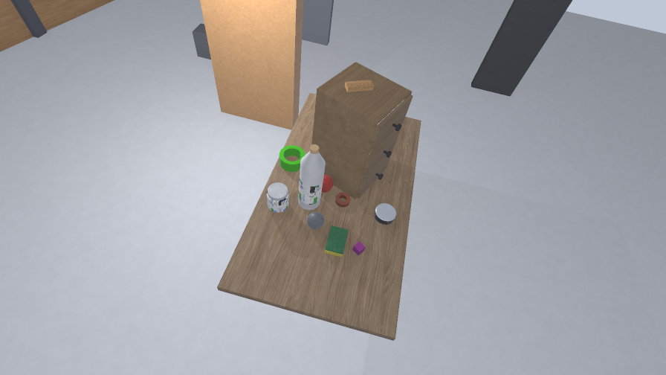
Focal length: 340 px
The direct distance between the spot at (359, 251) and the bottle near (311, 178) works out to 1 foot.
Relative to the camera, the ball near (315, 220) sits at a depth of 4 feet.
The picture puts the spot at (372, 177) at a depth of 5 feet.
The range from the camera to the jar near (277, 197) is 4 feet.
